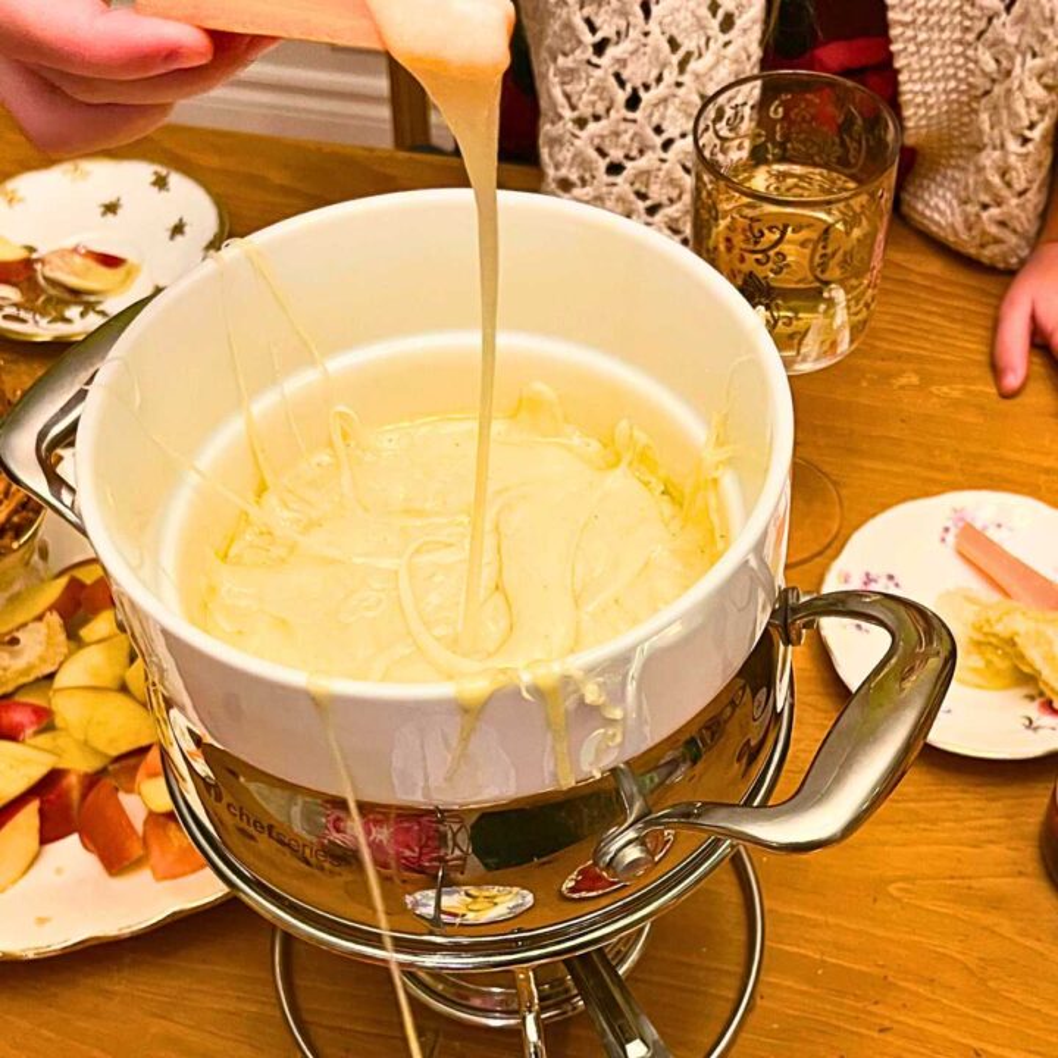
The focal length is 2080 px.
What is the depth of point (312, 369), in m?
0.563
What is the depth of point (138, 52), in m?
0.482
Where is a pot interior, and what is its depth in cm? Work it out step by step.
Position in the image: (412, 368)
Opposite edges: (83, 491), (788, 432)
Size in the image = √((788 - 83)² + (491 - 432)²) = 707 px
Physical size ≈ 18.1 cm
Distance = focal length × physical size / size in the image = 2080 × 18.1 / 707 = 53.3 cm
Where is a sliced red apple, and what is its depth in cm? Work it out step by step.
Position in the image: (103, 719)
Opposite edges: (52, 701), (155, 739)
Size in the image = √((155 - 52)² + (739 - 701)²) = 110 px
Physical size ≈ 3.3 cm
Distance = focal length × physical size / size in the image = 2080 × 3.3 / 110 = 62.4 cm
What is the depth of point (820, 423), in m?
0.723
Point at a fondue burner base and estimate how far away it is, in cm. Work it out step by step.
Position in the image: (513, 998)
Opposite edges: (419, 1001), (634, 966)
Size in the image = √((634 - 419)² + (1001 - 966)²) = 218 px
Physical size ≈ 6.1 cm
Distance = focal length × physical size / size in the image = 2080 × 6.1 / 218 = 58.2 cm
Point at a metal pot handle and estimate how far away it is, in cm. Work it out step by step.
Position in the image: (842, 750)
Opposite edges: (625, 879), (951, 635)
Size in the image = √((951 - 625)² + (879 - 635)²) = 407 px
Physical size ≈ 9.1 cm
Distance = focal length × physical size / size in the image = 2080 × 9.1 / 407 = 46.5 cm
